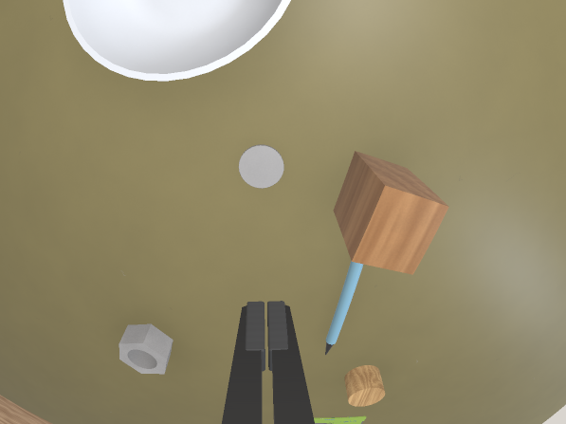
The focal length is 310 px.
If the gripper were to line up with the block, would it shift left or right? Right
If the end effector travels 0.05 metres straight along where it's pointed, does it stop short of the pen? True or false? True
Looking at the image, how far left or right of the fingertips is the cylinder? 0.081 metres to the right
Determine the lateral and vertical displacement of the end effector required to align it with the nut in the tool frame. 0.084 metres to the left, then 0.094 metres down
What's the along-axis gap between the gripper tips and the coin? Roughly 0.071 metres
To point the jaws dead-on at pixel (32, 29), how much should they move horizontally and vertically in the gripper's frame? 0.133 metres to the left, then 0.123 metres up
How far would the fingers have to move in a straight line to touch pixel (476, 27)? Roughly 0.177 metres
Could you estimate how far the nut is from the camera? Roughly 0.207 metres
